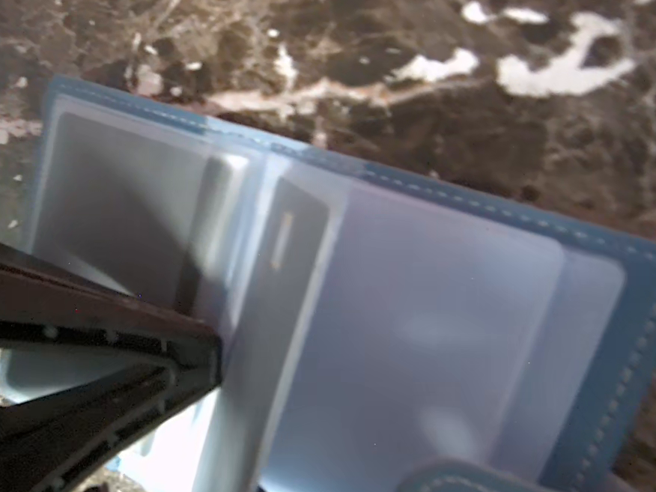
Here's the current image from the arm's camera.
Let me know the depth of the spot at pixel (341, 136). (Unit: cm)
13
What's the distance to the spot at pixel (3, 27) from the camera position, in cm?
15
Quick check: how far is the spot at pixel (72, 409) from the spot at pixel (341, 136), in cm?
9
Range to the spot at pixel (72, 409), in cm?
12
Is the spot at pixel (597, 403) at a shallower depth than the spot at pixel (214, 50)? (yes/no)
Yes.
How far does the spot at pixel (454, 168) lie from the point of view of this shot, in cm?
12
